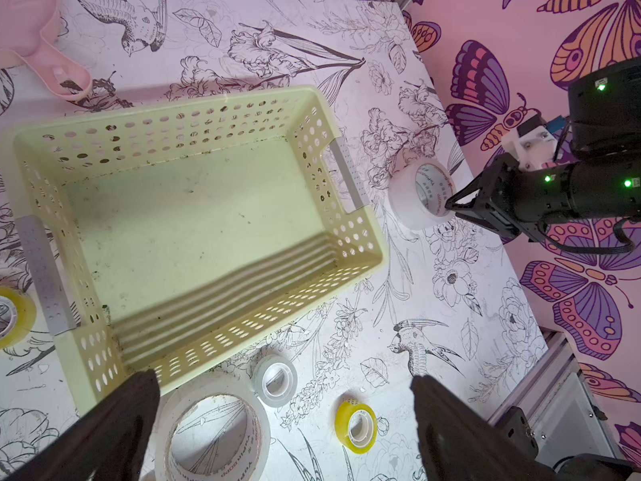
Is the distance from the camera to the spot at pixel (244, 467) smaller than the distance from the camera to the spot at pixel (449, 357)? Reply YES or NO.
YES
Is the distance from the camera to the storage box at (170, 132) smaller than the distance from the camera to the spot at pixel (203, 20)? Reply YES or NO.
YES
Is the distance from the camera to the spot at pixel (79, 243) smaller than the distance from the camera to the spot at pixel (508, 88)? Reply YES or NO.
YES
How long would a straight line from the storage box at (170, 132) to the spot at pixel (508, 88) be?
approx. 566 mm
Camera distance of the spot at pixel (210, 451)?
approx. 256 mm
What's the distance between the spot at pixel (449, 357) and the spot at pixel (5, 402)?
approx. 515 mm
Give me the depth of the spot at pixel (5, 402).
approx. 187 mm
